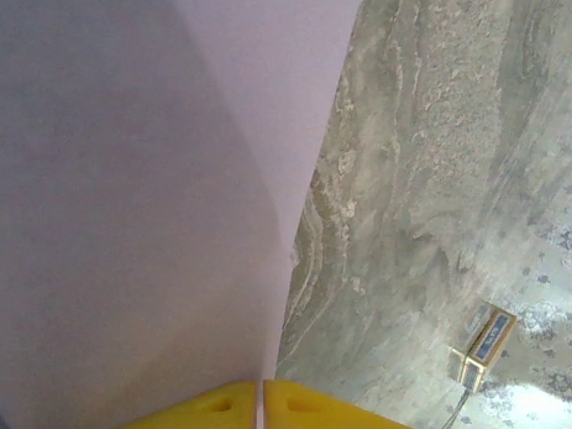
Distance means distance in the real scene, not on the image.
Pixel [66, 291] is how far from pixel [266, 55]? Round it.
4 centimetres
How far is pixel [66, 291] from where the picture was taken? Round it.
6 centimetres
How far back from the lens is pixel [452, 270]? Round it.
24 centimetres
